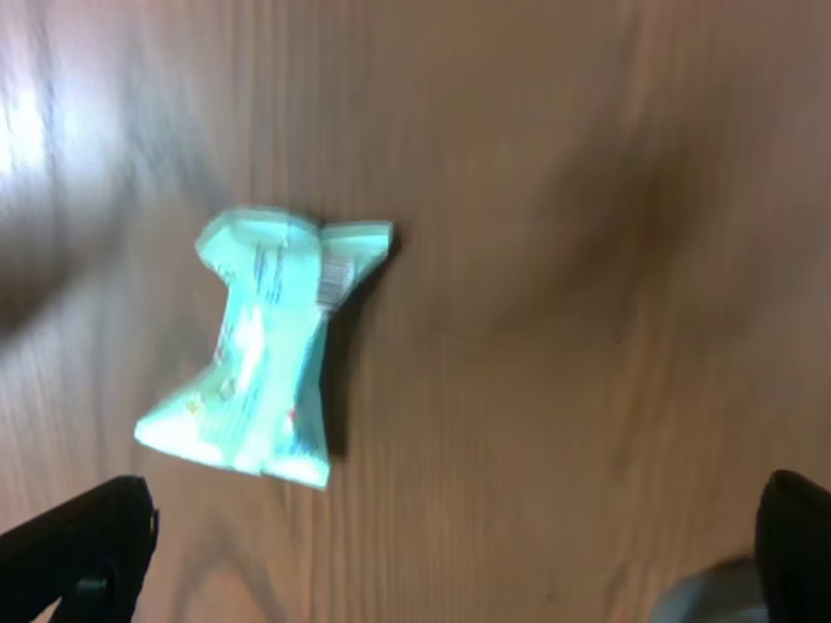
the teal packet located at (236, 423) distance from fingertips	161 mm
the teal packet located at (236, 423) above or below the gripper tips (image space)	above
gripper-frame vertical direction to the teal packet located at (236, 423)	down
